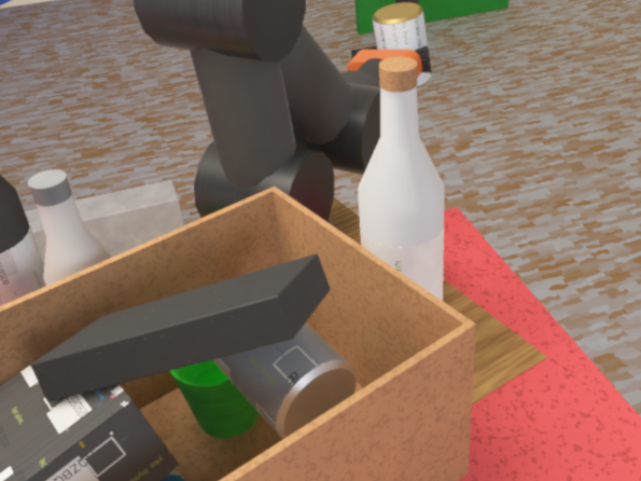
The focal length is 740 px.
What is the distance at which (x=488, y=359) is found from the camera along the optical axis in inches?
28.70

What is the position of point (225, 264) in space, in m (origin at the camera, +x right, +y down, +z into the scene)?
(-0.088, 0.023, 0.701)

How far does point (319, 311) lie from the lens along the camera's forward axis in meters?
0.721

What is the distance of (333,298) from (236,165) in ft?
0.632

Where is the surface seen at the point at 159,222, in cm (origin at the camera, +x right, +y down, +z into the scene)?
(-46.7, -5.2, 220.3)

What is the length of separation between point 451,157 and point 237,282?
2327 mm

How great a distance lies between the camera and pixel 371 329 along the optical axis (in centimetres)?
64.8

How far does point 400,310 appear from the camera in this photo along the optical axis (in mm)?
593

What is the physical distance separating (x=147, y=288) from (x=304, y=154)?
238 millimetres

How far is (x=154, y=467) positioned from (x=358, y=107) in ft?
1.640

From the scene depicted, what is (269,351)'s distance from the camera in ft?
1.805

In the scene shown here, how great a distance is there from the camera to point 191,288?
2.257 feet

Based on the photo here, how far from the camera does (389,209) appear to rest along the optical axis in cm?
62.2

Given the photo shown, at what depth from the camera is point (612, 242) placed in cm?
228.2

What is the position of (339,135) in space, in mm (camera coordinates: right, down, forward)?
(23, -125, 885)

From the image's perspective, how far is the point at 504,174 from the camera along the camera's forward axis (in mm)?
2663
